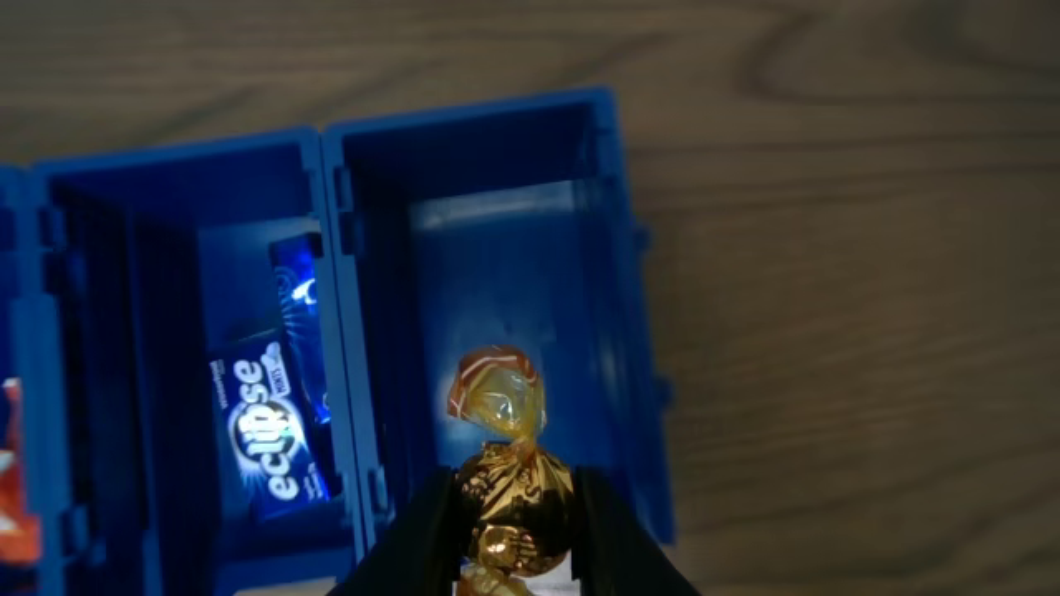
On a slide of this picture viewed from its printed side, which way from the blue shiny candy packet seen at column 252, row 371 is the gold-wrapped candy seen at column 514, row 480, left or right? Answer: right
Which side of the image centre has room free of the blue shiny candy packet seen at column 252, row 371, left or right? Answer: right
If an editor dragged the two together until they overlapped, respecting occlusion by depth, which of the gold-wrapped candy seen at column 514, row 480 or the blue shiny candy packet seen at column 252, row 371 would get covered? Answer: the blue shiny candy packet
